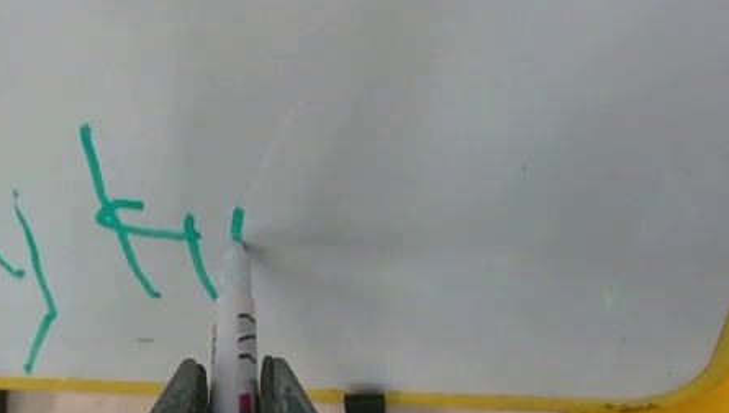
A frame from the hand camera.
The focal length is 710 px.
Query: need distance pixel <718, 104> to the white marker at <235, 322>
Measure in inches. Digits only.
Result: 4.6
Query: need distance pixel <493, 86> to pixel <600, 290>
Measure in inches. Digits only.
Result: 2.8
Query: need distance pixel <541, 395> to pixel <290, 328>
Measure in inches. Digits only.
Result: 3.3
